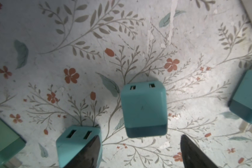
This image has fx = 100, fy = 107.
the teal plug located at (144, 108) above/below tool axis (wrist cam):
Up by 29 mm
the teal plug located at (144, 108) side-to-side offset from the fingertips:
Right by 4 mm
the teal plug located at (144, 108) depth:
89 mm
